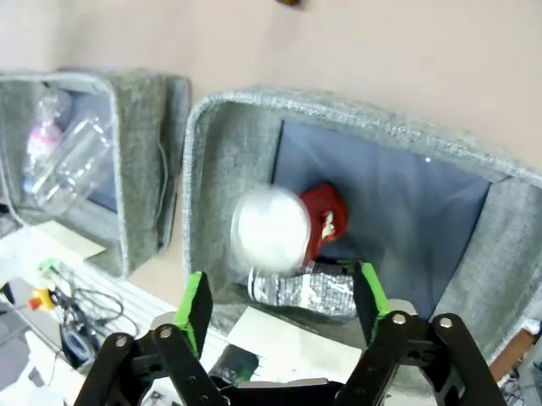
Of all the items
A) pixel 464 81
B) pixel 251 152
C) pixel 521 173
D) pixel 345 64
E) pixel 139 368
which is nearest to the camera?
pixel 139 368

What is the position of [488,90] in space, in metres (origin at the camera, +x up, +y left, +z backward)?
(0.091, -0.167, -0.176)

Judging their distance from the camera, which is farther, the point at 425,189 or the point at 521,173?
the point at 425,189

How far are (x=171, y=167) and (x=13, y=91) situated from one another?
275 millimetres

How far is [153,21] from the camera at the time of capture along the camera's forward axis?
287 millimetres

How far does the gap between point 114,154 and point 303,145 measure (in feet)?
0.526

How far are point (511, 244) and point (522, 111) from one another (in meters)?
0.106

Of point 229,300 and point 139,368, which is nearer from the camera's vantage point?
point 139,368

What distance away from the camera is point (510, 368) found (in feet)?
0.785

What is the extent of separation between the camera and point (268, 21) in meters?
0.239

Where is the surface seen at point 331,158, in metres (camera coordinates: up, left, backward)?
(0.046, -0.057, -0.259)

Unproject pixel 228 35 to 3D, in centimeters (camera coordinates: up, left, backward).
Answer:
(16.8, 3.5, -25.9)

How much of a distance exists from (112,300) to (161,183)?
489 mm

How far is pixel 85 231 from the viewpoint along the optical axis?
14.81 inches

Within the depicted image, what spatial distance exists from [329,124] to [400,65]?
7.7cm

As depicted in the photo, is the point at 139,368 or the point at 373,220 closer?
the point at 139,368

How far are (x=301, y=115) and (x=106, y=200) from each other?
0.282m

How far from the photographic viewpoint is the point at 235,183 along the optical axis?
0.892ft

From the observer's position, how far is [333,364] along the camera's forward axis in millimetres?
253

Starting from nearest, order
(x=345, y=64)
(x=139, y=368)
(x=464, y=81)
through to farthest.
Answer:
(x=139, y=368)
(x=464, y=81)
(x=345, y=64)

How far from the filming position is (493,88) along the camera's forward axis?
0.173m

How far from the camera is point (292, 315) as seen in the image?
0.970 feet

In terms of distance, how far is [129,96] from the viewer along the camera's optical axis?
0.220 m
